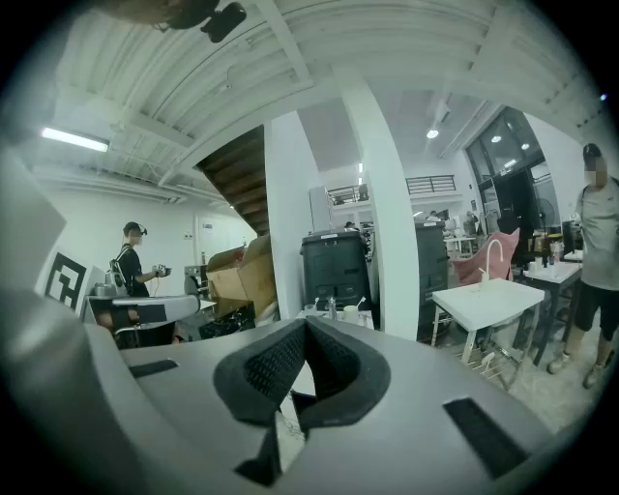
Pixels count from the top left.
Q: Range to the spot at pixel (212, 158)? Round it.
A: 6 ft.
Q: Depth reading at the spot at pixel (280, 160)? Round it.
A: That's 5 ft.
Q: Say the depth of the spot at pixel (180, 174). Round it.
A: 6 ft, roughly.
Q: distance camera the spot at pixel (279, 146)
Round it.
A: The camera is 5 ft from the spot at pixel (279, 146).
